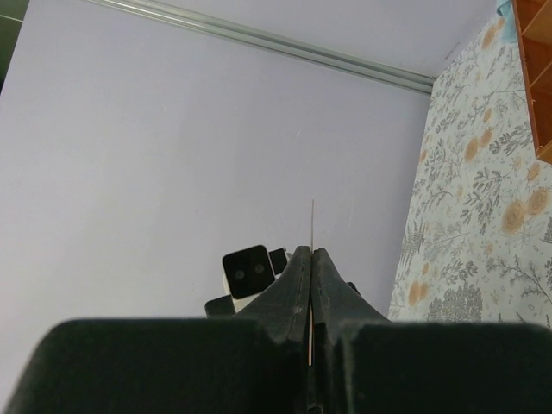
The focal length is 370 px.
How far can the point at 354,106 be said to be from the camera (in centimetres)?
86.5

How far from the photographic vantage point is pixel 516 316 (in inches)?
13.91

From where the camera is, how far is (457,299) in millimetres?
480

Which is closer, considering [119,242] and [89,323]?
[89,323]

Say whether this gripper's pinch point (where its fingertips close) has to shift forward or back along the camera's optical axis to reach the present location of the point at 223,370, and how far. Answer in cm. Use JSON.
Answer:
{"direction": "back", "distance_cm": 11.7}

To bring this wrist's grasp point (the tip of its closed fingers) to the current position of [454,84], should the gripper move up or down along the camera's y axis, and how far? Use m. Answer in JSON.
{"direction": "up", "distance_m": 0.255}

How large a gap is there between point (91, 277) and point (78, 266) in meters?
0.035

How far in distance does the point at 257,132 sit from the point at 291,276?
771 millimetres

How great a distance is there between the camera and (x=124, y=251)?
0.816 m

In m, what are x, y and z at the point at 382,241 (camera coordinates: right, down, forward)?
(0.238, 0.078, 0.811)

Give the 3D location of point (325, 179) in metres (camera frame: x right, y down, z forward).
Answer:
(0.113, -0.061, 0.837)

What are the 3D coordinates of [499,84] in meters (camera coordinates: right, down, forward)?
(0.323, -0.177, 0.507)

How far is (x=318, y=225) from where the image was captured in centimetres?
82.0

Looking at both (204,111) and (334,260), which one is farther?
(204,111)

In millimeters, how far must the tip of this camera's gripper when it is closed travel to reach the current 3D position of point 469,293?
395

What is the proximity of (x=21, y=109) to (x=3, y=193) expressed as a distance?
0.186 m

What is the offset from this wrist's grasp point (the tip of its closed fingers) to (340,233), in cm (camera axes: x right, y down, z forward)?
(12.8, 3.8, 66.8)

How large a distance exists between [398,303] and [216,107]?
22.72 inches

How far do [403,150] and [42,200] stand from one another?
0.796 meters

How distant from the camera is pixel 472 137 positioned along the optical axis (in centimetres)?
55.5

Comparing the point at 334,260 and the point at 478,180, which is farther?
the point at 334,260

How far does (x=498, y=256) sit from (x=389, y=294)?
1.318 ft

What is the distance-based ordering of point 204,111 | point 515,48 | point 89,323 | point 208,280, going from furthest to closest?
point 204,111
point 208,280
point 515,48
point 89,323

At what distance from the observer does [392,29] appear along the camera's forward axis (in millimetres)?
725

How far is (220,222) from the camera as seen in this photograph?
823 millimetres

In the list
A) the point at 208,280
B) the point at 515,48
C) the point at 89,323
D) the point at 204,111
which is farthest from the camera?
the point at 204,111

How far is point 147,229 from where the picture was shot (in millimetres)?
823
